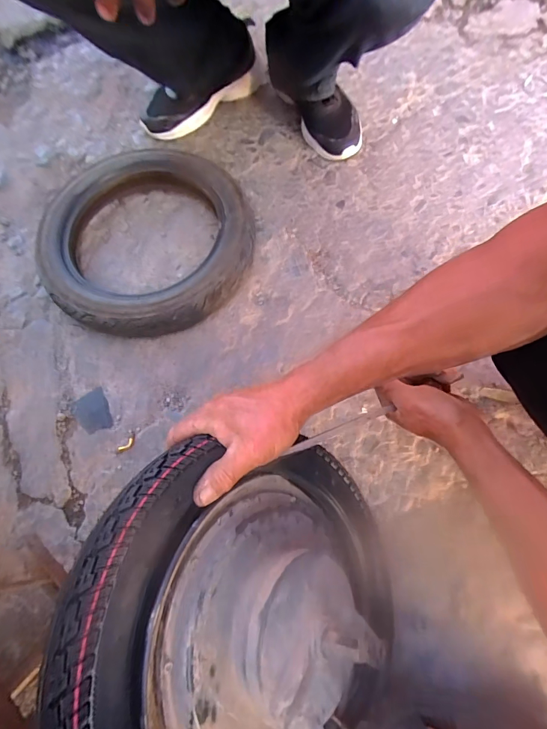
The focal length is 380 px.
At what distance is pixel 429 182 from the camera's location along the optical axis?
717 millimetres

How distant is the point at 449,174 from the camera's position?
726 mm

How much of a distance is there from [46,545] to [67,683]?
1.088ft

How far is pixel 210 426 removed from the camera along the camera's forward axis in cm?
33.9

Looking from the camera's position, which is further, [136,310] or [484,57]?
[484,57]

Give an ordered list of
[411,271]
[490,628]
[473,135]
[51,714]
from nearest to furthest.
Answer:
[51,714]
[490,628]
[411,271]
[473,135]

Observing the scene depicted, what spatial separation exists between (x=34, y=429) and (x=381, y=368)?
1.727 ft

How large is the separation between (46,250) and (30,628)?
536 mm

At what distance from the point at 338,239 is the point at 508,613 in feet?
1.957

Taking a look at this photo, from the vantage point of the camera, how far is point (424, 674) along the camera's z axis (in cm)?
43.1

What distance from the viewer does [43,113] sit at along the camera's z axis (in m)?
0.831

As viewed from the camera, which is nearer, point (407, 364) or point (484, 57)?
point (407, 364)

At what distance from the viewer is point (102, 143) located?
0.803m

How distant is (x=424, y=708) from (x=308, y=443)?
32.0 centimetres

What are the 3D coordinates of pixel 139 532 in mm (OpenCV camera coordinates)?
(-100, 126, 282)

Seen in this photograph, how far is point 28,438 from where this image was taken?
1.858 feet

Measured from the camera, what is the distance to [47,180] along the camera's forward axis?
2.615 ft

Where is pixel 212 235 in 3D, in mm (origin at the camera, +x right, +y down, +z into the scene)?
(-112, -237, 694)

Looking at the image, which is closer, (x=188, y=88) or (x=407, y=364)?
(x=407, y=364)

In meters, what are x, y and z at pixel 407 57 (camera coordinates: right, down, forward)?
(0.304, -0.700, 0.860)

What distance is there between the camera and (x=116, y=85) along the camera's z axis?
34.69 inches

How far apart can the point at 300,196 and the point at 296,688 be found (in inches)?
27.88

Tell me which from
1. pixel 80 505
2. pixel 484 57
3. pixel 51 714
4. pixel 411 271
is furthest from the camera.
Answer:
pixel 484 57
